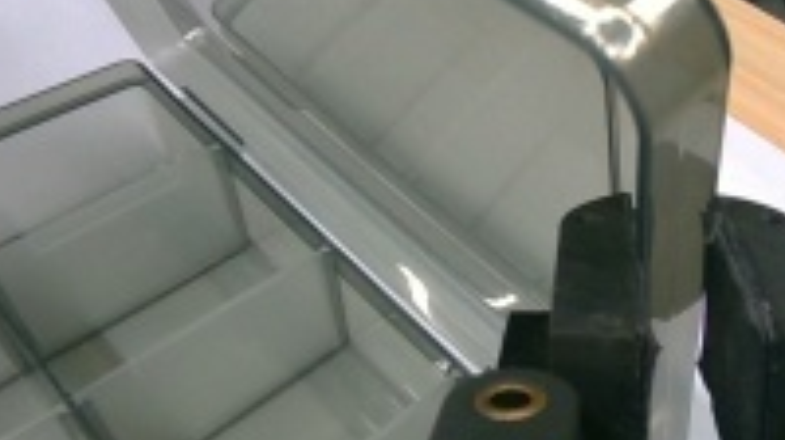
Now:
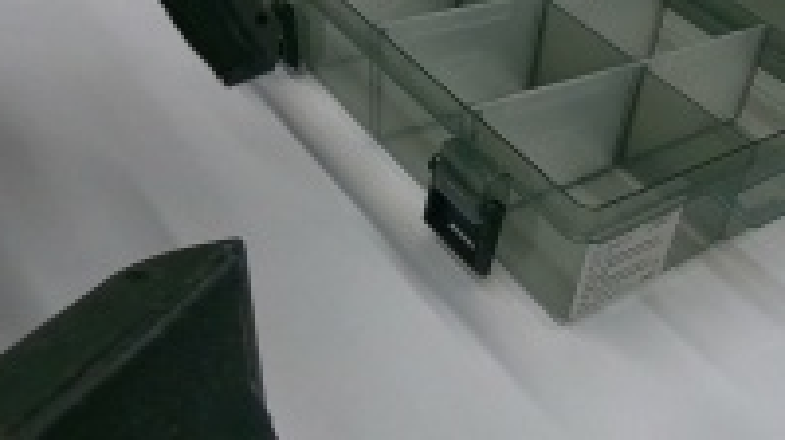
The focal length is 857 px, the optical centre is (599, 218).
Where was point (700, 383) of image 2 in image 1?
out of view
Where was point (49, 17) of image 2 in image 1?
out of view
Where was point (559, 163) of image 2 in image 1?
out of view
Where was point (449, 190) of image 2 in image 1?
out of view
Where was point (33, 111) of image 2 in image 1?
out of view
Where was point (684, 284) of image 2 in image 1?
out of view
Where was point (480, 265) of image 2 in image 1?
out of view
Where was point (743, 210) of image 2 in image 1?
out of view
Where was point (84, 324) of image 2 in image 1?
on the gripper
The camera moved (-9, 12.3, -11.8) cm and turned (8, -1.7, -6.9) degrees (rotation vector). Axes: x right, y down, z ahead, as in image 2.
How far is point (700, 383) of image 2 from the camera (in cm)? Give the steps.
Match in image 1: out of view, so can't triangulate
Depth by eye: about 22.4 cm
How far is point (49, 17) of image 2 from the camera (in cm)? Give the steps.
Match in image 1: out of view, so can't triangulate
Depth by eye: about 29.8 cm
